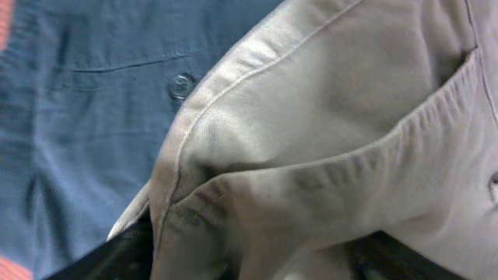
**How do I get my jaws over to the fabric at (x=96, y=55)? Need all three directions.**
Left by 10.1 centimeters, up by 5.0 centimeters, forward by 10.1 centimeters

